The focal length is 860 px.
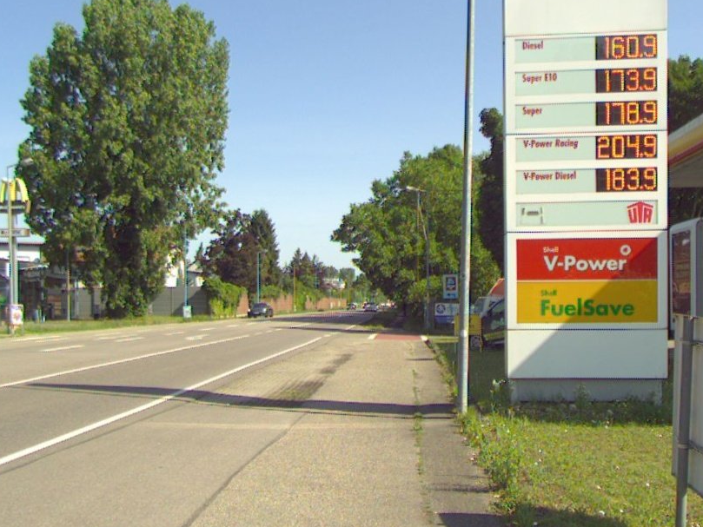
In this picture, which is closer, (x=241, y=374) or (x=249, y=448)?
(x=249, y=448)

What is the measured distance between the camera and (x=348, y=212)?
59.6 meters

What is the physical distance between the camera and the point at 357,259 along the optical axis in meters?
61.3

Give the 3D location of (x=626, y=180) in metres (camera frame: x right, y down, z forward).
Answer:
(3.50, -1.02, 10.99)

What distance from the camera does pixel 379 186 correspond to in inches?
2456

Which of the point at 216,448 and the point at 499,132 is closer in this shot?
the point at 216,448

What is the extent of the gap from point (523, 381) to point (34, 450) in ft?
20.2

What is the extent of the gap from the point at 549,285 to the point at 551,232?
656mm

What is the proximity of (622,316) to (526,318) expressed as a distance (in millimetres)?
1216

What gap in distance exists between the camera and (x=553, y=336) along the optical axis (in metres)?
11.0

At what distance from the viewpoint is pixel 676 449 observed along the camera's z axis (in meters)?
5.15

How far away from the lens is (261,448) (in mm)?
8038

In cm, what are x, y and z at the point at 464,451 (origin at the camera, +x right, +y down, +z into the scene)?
(104, 167, 781)

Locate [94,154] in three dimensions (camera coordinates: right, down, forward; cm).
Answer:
(-1942, -784, 6483)

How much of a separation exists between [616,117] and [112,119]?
56638 millimetres

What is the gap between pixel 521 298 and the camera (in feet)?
36.3

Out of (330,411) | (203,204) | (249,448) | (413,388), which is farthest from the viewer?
(203,204)

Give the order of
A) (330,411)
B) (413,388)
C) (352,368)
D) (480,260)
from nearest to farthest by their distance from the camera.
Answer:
(330,411)
(413,388)
(352,368)
(480,260)

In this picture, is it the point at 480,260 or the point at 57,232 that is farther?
the point at 57,232

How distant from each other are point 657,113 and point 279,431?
609 cm

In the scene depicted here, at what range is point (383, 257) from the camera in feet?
196

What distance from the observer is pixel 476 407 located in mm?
10113

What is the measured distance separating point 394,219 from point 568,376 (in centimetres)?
4878
